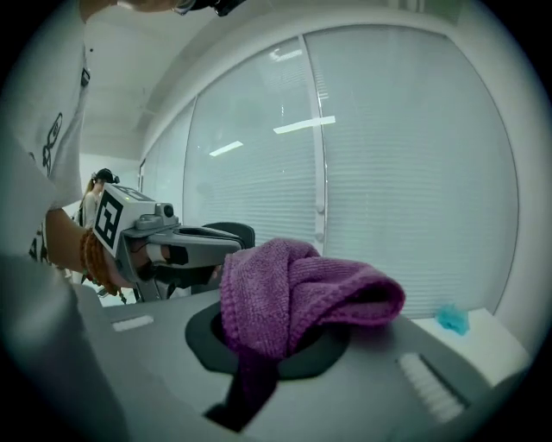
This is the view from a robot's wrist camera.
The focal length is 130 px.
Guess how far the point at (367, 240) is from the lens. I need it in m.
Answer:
The estimated depth of the point at (367, 240) from the camera is 0.417 meters.
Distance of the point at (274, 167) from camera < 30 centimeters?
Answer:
no
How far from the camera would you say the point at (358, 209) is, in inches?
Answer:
From where the picture was taken, the point at (358, 209) is about 17.0 inches away.
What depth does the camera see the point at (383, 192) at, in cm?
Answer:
Relative to the camera, the point at (383, 192) sits at a depth of 38.5 centimeters.
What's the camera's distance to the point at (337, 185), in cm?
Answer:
In camera coordinates, the point at (337, 185) has a depth of 46.5 centimeters.
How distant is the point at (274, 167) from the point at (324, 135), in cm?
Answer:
Taking depth into account, the point at (324, 135) and the point at (274, 167) are 26.1 centimeters apart.
